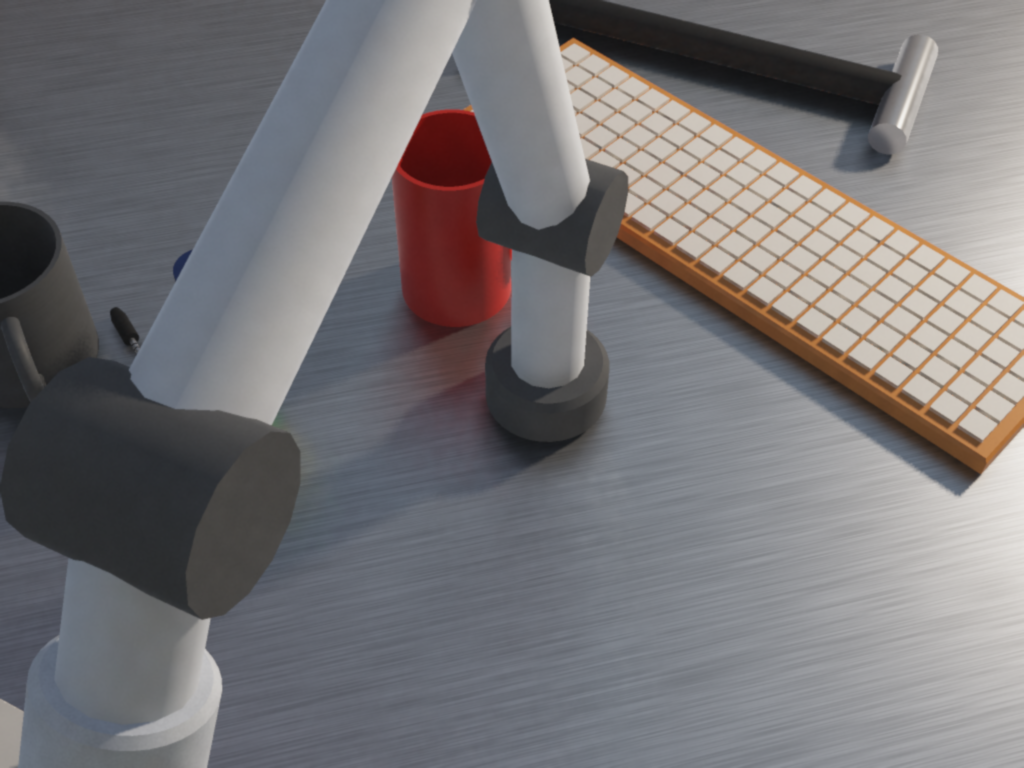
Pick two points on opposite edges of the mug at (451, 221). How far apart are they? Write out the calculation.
Physical size ~ 13.3 cm
Edge pixels: (442, 110), (461, 326)
Apparent size = sqrt((461 - 442)**2 + (326 - 110)**2) = 217 px
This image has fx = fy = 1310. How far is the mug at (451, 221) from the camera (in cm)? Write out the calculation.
Depth = focal length * physical size / apparent size = 1310 * 13.3 / 217 = 80.3 cm
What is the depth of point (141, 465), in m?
0.34
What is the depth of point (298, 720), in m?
0.65
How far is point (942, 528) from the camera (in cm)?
72.6
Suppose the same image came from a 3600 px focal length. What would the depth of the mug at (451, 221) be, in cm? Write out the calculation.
Depth = focal length * physical size / apparent size = 3600 * 13.3 / 217 = 220.6 cm
